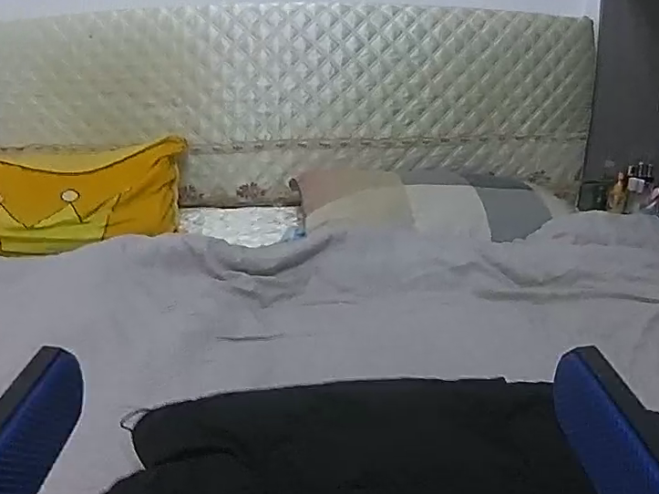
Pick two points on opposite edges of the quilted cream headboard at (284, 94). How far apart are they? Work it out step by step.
Physical span ≈ 44.5 cm
Endpoints: (281, 3), (288, 181)
Apparent span = √((288 − 281)² + (181 − 3)²) = 178 px
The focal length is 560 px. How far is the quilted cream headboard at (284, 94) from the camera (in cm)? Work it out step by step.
Distance = focal length × physical span / apparent span = 560 × 44.5 / 178 = 140.0 cm
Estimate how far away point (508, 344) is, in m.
0.83
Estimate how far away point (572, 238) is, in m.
1.07
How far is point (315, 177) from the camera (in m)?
1.33
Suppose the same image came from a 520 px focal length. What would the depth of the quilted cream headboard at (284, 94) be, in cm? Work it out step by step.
Distance = focal length × physical span / apparent span = 520 × 44.5 / 178 = 130.0 cm
